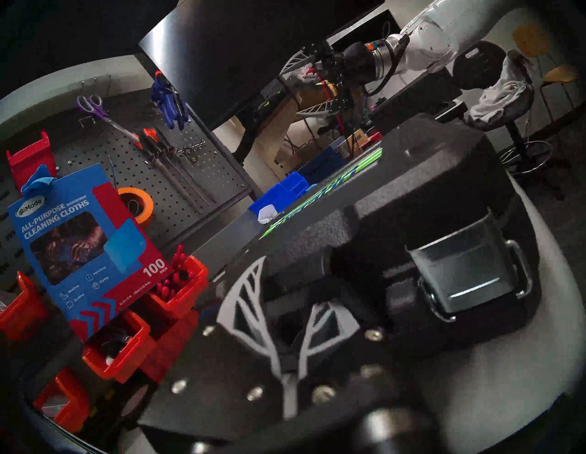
Operator: Give me the depth of the surface at (174, 274). (Unit: millimetres)
Robot: Depth: 378mm.
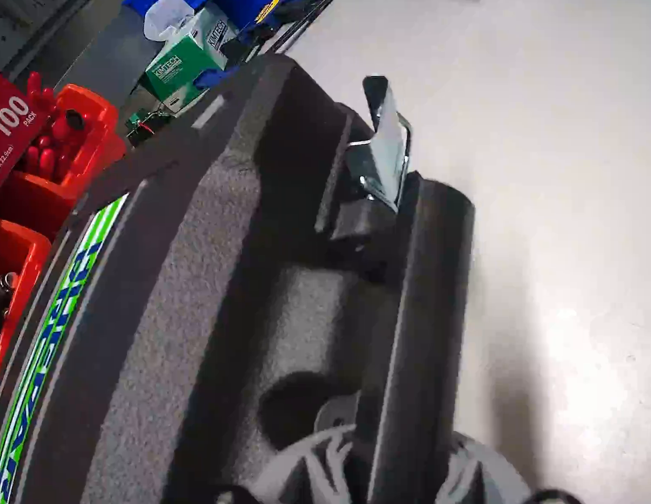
Operator: Give me the depth of the surface at (344, 69). (Unit: millimetres)
Robot: Depth: 387mm.
